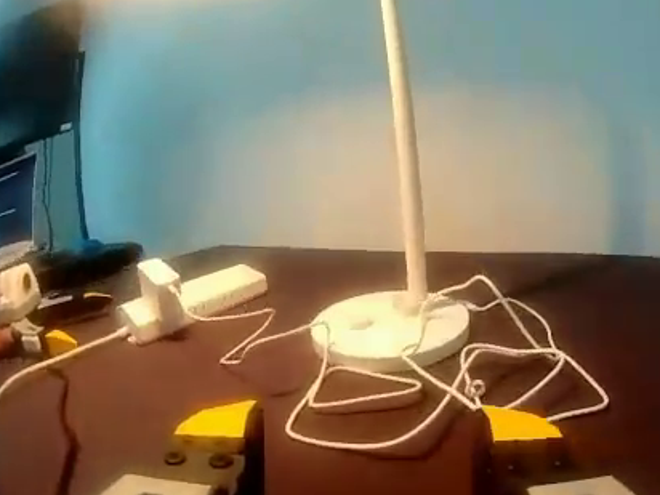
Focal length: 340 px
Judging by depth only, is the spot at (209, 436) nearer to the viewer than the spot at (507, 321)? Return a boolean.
True
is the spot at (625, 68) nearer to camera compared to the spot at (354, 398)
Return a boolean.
False
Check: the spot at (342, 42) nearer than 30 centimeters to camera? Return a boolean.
False
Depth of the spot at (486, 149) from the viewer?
Approximately 50.4 centimeters.
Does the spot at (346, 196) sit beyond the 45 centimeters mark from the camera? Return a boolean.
True
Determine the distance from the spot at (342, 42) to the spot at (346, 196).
Approximately 33.7 centimeters.
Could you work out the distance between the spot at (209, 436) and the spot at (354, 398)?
Approximately 15.6 centimeters.
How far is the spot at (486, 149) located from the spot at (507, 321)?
Approximately 33.6 centimeters.
